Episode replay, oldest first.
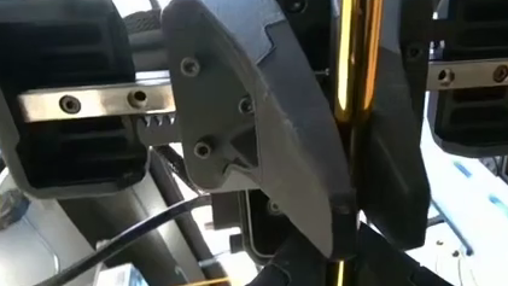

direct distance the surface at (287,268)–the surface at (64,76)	8.9 centimeters
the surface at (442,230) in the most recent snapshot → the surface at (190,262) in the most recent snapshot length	238.4 centimeters
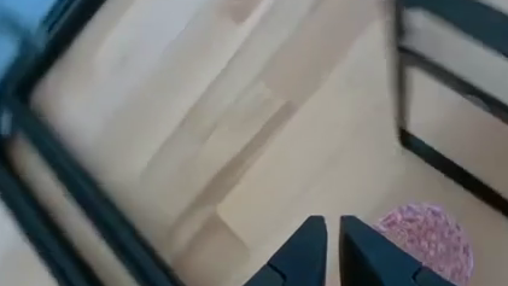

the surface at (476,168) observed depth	25.3 centimeters
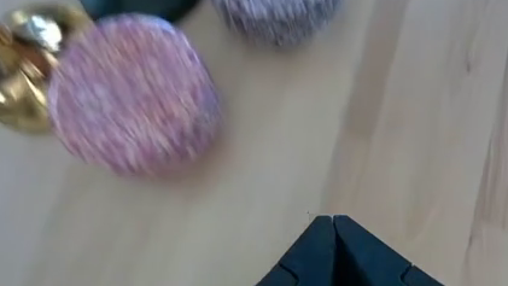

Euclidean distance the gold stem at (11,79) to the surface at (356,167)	31.2 centimeters
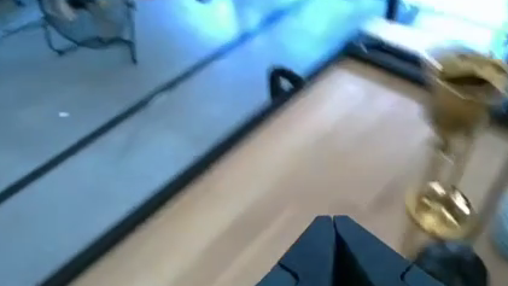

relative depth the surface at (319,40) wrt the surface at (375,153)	189.6 centimeters
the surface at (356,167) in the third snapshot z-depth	32.0 centimeters
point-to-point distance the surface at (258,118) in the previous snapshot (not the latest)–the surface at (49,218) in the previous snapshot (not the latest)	19.9 centimeters
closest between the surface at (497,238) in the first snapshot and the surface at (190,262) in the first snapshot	The surface at (497,238) in the first snapshot
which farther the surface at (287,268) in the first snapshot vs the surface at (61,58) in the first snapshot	The surface at (61,58) in the first snapshot
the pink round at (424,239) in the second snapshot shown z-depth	21.7 centimeters
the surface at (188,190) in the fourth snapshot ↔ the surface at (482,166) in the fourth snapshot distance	47.1 centimeters
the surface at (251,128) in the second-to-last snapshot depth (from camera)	34.3 centimeters
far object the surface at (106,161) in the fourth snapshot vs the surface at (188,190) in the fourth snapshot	The surface at (106,161) in the fourth snapshot
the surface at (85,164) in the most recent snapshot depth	191.6 centimeters
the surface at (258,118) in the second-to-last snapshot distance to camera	34.4 centimeters
